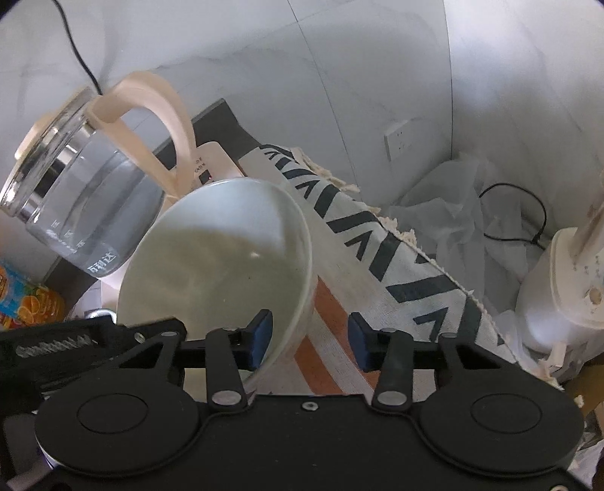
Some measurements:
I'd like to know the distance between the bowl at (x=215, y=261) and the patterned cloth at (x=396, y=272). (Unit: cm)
13.7 cm
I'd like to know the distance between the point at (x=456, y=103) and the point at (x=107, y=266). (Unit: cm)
86.3 cm
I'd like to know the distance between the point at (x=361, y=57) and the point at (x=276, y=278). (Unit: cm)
47.7 cm
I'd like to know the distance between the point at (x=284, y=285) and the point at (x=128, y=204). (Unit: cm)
16.2 cm
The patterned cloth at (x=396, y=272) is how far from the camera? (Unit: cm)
18.9 cm
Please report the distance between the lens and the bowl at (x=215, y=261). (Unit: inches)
8.4 in
